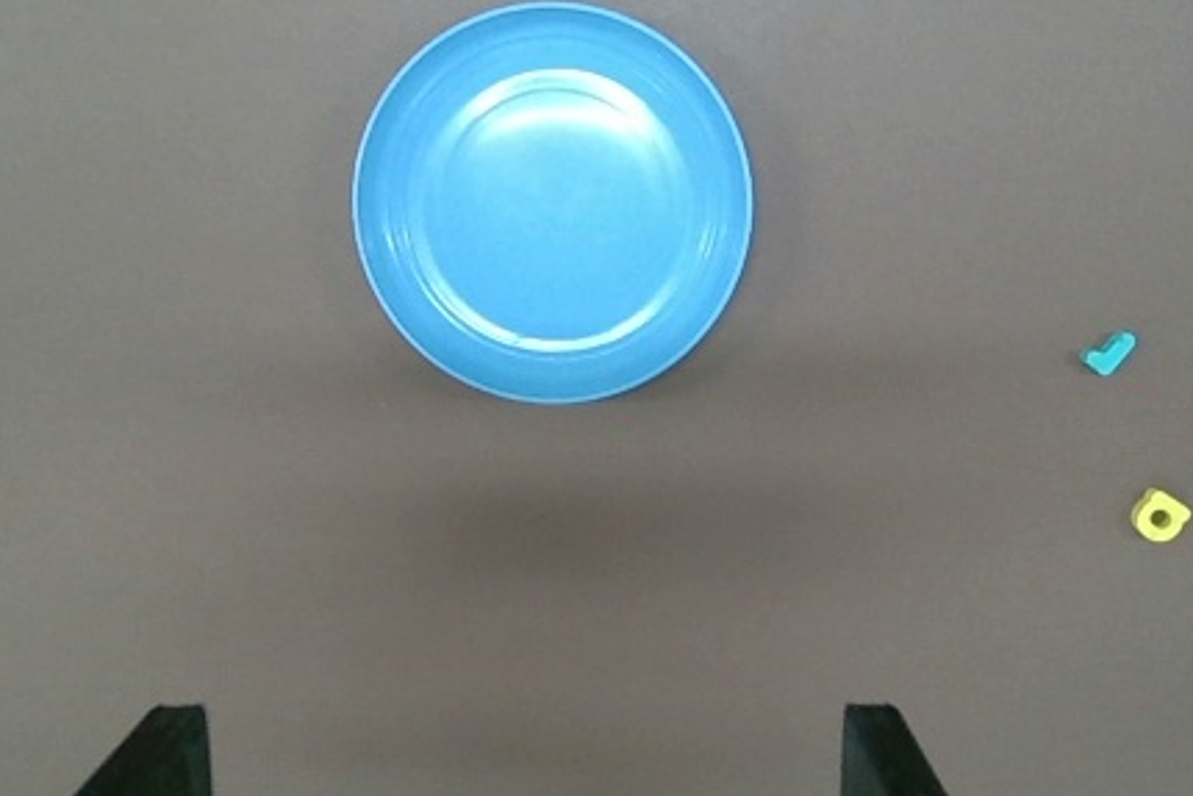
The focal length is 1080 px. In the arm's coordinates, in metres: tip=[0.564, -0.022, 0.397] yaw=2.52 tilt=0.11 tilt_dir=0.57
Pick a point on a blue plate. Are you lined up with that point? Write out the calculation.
Blue plate: pixel (553, 192)
Where the gripper would land: (609, 296)
Error right in the picture ≈ -0.028 m
Error up in the picture ≈ 0.053 m
Picture right, in the arm's axes = (cos(yaw), sin(yaw)) = (cos(2.52), sin(2.52)) = (-0.813, 0.582)
Picture up, in the arm's axes = (-sin(yaw), cos(yaw)) = (-0.582, -0.813)
Move = error right * picture right + error up * picture up = -0.028 * (-0.813, 0.582) + 0.053 * (-0.582, -0.813) = (-0.008, -0.059) m
New position = tip + move = (0.564, -0.022) + (-0.008, -0.059) = (0.556, -0.081) m
Length of the move = sqrt((-0.008)^2 + (-0.059)^2) = 0.060 m
Lined up (within 0.02 m)? 0.060 >= 0.02, so no
